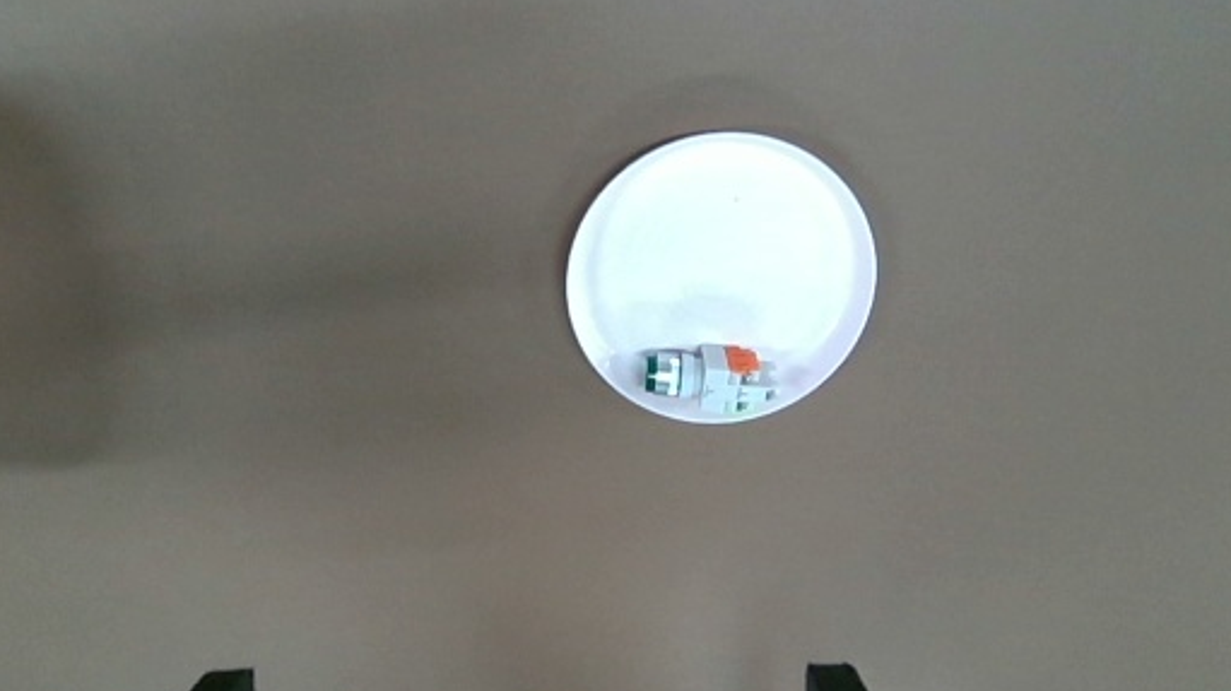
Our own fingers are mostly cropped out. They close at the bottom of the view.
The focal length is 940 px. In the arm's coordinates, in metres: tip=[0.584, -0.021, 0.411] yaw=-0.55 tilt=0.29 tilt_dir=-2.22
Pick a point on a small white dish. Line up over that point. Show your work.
Small white dish: at (721, 273)
Going straight down, the gripper lands at: (586, 164)
Offset right in the image ≈ 0.081 m
Offset up in the image ≈ -0.067 m
Image right, in the arm's axes = (cos(yaw), sin(yaw)) = (cos(-0.55), sin(-0.55)) = (0.853, -0.523)
Image up, in the arm's axes = (-sin(yaw), cos(yaw)) = (0.523, 0.853)
Move = offset right * image right + offset up * image up = 0.081 * (0.853, -0.523) + (-0.067) * (0.523, 0.853) = (0.034, -0.100) m
Target = tip + move = (0.584, -0.021) + (0.034, -0.100) = (0.618, -0.121) m
Length of the move = sqrt(0.034^2 + (-0.100)^2) = 0.106 m
Lined up before moving (within 0.02 m)? 0.106 >= 0.02, so no
